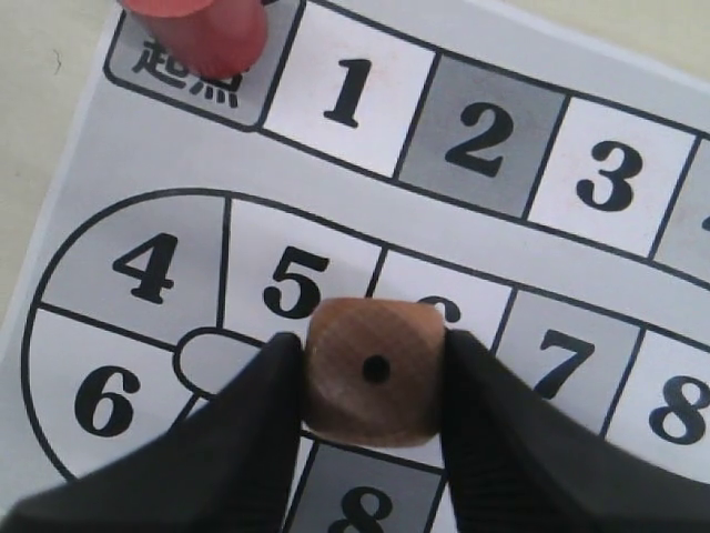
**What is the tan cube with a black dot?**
a die

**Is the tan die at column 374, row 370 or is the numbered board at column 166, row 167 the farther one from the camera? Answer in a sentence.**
In this photo, of the tan die at column 374, row 370 and the numbered board at column 166, row 167, the more distant one is the numbered board.

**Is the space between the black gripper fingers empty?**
No, there is an object between the fingers.

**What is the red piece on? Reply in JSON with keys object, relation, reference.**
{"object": "red piece", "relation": "on", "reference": "numbered board"}

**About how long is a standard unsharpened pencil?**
A standard unsharpened pencil is about 19 cm long.

